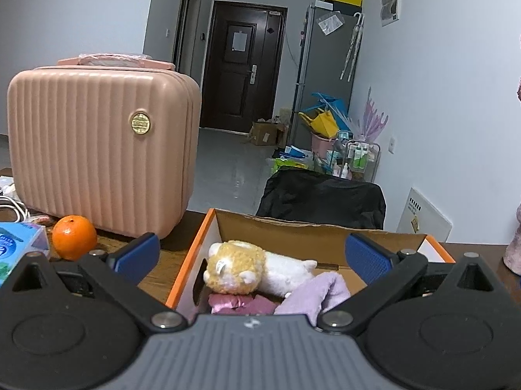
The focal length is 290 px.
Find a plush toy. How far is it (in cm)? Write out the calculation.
Position in the image: (234, 271)
Endpoints: (207, 265), (263, 271)
Size in pixels = √((263 − 207)² + (271 − 265)²) = 56 px
Real size ≈ 5.4 cm
Depth = focal length × real size ÷ size in pixels = 290 × 5.4 ÷ 56 = 28.0 cm
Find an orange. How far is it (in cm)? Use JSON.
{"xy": [74, 236], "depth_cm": 29.9}
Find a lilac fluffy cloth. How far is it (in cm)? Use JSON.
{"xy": [323, 292], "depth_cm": 25.2}
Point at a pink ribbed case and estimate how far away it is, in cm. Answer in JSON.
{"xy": [82, 157], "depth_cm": 33.7}
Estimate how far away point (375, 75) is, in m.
2.100
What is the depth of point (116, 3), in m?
2.172
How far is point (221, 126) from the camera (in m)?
4.717
